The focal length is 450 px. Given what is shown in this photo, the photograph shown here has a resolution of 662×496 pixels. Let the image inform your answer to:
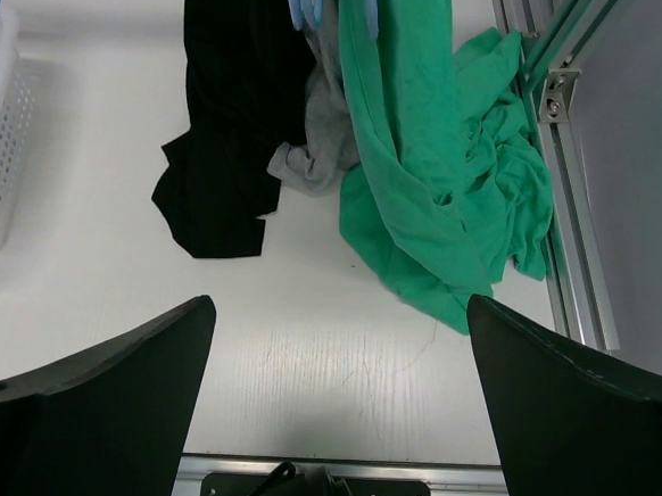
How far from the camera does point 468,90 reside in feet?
1.541

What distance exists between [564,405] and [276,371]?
362 mm

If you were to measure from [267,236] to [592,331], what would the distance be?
1.075 feet

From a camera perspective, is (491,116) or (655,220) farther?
(491,116)

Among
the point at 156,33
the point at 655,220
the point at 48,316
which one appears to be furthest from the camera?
the point at 156,33

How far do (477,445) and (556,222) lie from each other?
9.12 inches

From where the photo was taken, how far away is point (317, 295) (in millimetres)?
447

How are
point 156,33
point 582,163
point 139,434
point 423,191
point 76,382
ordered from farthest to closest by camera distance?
1. point 156,33
2. point 582,163
3. point 423,191
4. point 139,434
5. point 76,382

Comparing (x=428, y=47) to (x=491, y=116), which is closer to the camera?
(x=428, y=47)

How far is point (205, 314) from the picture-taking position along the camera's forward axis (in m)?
0.144

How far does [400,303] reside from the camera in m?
0.445

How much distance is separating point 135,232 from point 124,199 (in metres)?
0.041

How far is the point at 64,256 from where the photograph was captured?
45.6 cm

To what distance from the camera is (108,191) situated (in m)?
0.480

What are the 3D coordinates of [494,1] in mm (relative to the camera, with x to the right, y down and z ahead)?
(209, -315, 562)

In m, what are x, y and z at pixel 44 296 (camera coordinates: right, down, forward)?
(-0.284, 0.048, 0.443)

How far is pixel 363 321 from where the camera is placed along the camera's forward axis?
43.9 centimetres

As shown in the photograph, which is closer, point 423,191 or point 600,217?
point 423,191

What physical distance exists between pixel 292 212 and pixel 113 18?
13.53 inches

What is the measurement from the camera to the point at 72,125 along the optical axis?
0.506 metres

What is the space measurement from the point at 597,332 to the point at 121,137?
53.5 centimetres

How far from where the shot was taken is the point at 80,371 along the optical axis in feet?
0.279

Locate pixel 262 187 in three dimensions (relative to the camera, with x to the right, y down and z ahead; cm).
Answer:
(-7.1, -6.3, 46.3)
